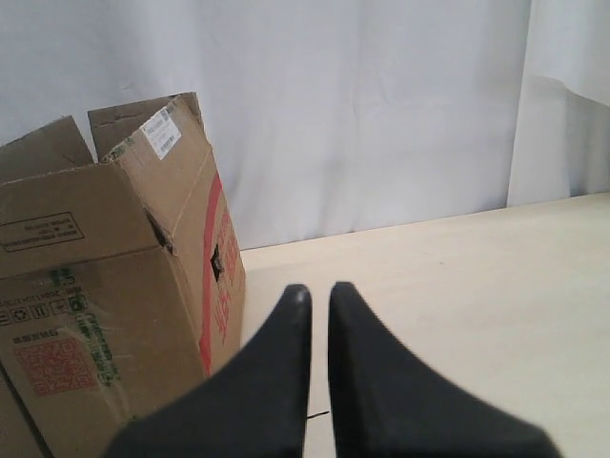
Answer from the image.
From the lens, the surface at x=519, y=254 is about 0.58 m away.
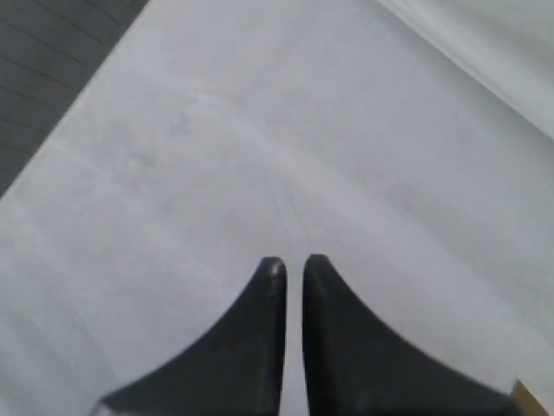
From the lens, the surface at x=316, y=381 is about 0.09 m away.
